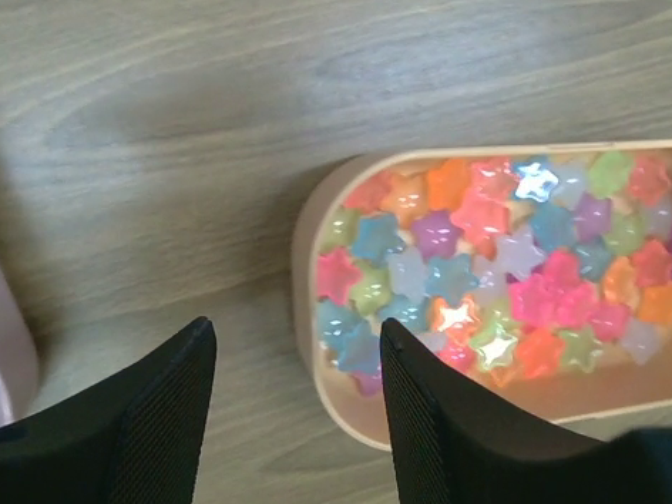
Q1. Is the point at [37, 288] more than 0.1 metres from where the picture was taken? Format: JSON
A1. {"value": true}

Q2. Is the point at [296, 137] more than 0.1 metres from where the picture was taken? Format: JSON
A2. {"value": true}

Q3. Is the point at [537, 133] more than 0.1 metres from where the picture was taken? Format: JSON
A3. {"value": true}

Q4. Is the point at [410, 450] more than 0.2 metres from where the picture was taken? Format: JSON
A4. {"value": false}

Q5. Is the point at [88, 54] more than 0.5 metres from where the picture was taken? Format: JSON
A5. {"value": false}

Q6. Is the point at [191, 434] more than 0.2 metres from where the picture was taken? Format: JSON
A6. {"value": false}

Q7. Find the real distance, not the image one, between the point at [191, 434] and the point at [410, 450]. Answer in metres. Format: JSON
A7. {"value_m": 0.048}

